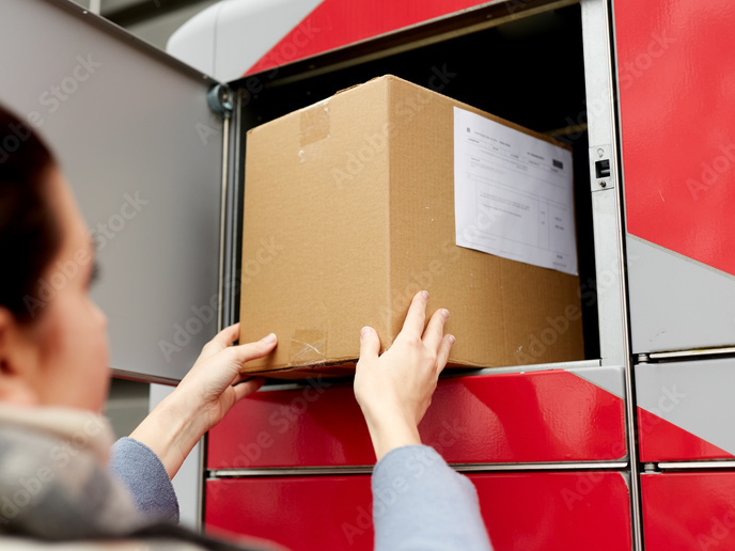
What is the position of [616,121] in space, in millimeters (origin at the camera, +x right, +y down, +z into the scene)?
(400, -248, 1434)

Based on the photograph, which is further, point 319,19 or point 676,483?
point 319,19

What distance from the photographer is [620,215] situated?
4.59 feet

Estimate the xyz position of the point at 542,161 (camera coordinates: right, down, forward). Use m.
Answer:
(0.32, -0.21, 1.63)

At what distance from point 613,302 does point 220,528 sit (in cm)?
86

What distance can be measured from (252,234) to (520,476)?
624mm

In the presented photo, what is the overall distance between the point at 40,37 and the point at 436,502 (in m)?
0.98

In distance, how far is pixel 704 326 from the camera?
1295mm

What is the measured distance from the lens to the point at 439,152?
4.74 feet

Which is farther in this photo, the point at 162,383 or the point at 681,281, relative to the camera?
the point at 162,383

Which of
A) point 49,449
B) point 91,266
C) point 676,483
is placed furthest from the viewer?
point 676,483

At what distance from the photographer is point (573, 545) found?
52.2 inches

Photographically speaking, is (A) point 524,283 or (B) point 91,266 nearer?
(B) point 91,266

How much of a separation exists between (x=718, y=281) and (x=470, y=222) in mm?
387

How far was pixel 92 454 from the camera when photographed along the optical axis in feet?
2.19

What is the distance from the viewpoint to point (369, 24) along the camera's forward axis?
5.47 ft

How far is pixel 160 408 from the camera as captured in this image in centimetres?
143

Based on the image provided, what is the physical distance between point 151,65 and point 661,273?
3.14 feet

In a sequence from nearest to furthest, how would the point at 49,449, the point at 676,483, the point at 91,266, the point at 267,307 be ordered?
the point at 49,449 < the point at 91,266 < the point at 676,483 < the point at 267,307

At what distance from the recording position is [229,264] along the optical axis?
1.76m

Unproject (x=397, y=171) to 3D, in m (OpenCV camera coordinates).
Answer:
(0.05, -0.16, 1.37)

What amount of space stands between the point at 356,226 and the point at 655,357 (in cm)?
49

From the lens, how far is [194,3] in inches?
137
